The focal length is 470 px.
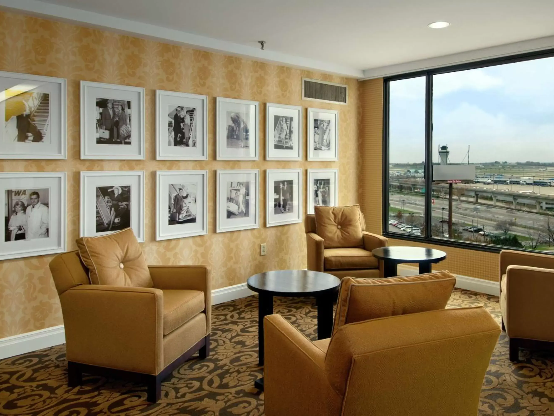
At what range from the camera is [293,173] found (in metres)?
5.75

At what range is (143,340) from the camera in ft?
9.62

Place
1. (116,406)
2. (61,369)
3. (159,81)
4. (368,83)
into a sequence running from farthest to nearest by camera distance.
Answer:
(368,83) > (159,81) > (61,369) > (116,406)

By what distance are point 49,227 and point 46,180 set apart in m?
0.39

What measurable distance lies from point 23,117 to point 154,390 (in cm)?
234

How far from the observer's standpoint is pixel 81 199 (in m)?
4.01

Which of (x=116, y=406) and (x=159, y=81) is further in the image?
(x=159, y=81)

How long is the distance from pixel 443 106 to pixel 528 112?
1001mm

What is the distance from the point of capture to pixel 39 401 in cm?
293

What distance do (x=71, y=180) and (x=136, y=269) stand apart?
3.52 feet

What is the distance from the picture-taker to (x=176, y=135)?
4.65 meters

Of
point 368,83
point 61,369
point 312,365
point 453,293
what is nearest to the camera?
point 312,365

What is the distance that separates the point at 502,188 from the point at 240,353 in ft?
11.6

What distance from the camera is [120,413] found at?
2793 mm

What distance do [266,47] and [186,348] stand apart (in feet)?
10.8

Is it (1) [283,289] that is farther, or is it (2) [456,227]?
(2) [456,227]

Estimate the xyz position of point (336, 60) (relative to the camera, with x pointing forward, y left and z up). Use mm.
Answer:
(5718, -729, 1807)

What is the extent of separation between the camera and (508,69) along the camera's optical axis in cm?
513

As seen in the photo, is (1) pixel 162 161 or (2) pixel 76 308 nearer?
(2) pixel 76 308

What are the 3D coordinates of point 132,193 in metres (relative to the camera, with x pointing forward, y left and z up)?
(4.36, 1.33, 0.13)

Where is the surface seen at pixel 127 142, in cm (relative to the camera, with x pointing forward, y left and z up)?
(430, 137, 59)

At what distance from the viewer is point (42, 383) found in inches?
126

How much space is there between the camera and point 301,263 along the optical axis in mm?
5881
